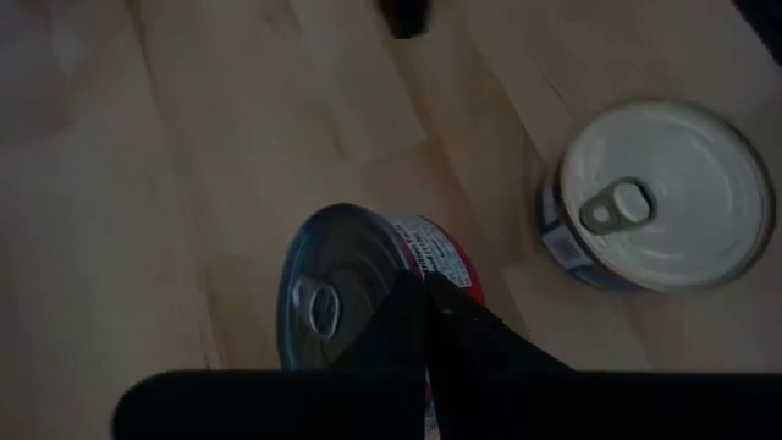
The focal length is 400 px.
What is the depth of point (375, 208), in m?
0.204
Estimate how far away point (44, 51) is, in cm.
23.3
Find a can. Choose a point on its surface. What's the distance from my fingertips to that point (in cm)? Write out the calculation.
Where the fingertips would meet: pixel (429, 293), depth ≈ 11.0 cm
Can: pixel (657, 207), depth ≈ 16.0 cm
Forward = object depth - fingertip depth = 16.0 - 11.0 = 5.0 cm
Right of the fingertips ≈ 9.8 cm
Down from the fingertips ≈ -2.6 cm
Total distance = sqrt(forward^2 + right^2 + down^2) = sqrt(5.0^2 + 9.8^2 + (-2.6)^2) = 11.3 cm
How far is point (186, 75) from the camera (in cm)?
22.7
